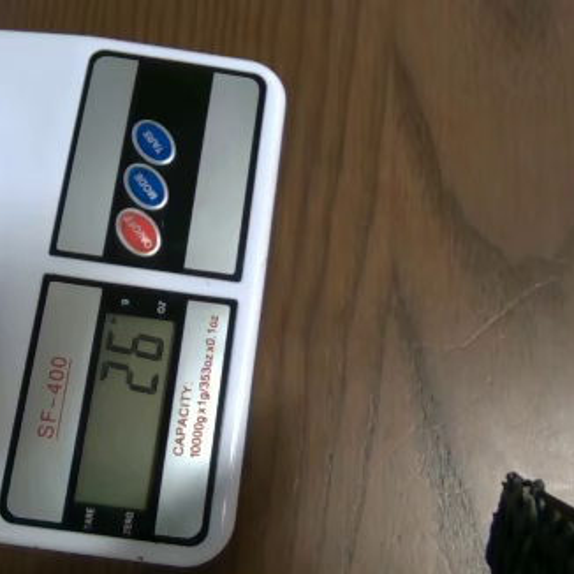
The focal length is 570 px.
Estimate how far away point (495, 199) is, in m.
0.18
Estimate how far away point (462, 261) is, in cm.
17.8
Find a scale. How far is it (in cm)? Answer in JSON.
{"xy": [32, 375], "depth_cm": 15.8}
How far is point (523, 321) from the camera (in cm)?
17.3
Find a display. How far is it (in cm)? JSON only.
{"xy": [138, 337], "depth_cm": 16.1}
